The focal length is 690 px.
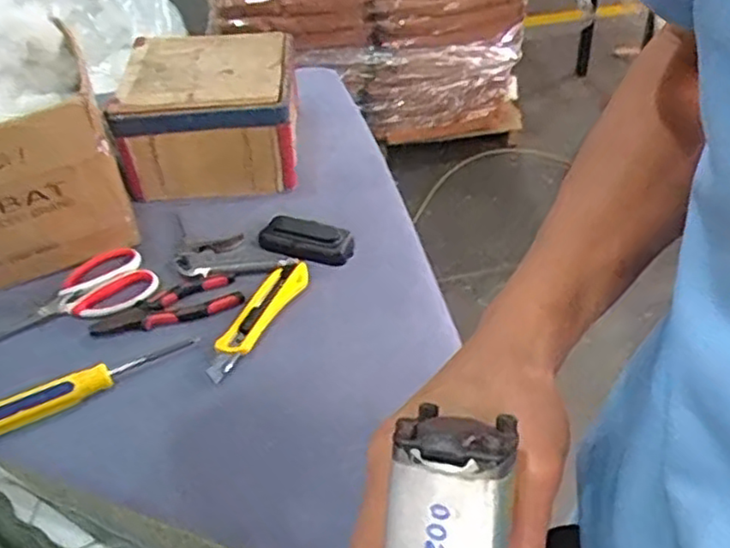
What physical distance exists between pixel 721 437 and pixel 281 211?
2.153 feet

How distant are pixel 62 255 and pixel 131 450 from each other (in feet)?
0.986

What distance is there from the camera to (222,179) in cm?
85.0

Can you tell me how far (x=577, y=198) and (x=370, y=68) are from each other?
1723 millimetres

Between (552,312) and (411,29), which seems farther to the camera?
(411,29)

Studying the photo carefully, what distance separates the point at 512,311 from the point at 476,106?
1.857m

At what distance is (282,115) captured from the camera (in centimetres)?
83.2

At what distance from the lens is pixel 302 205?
34.18 inches

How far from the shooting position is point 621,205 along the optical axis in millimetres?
340

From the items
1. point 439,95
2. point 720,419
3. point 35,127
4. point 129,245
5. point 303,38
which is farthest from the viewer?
point 439,95

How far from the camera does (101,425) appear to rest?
0.616 metres

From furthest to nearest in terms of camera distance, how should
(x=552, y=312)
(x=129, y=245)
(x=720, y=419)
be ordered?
1. (x=129, y=245)
2. (x=552, y=312)
3. (x=720, y=419)

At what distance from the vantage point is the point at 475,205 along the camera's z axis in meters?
2.154

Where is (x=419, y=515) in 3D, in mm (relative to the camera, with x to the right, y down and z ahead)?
(19, 84, 238)

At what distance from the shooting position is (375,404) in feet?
2.082

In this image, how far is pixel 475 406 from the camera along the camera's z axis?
0.286m

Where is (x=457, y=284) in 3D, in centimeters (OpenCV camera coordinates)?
(26.3, 3.0, 194.3)

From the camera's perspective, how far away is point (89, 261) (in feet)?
2.623

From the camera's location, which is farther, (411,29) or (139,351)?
(411,29)

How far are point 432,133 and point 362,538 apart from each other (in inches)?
80.29

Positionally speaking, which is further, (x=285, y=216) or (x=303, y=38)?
(x=303, y=38)

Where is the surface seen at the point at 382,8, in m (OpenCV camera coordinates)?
(0.048, -0.729, 1.885)

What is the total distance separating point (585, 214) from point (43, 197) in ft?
1.971
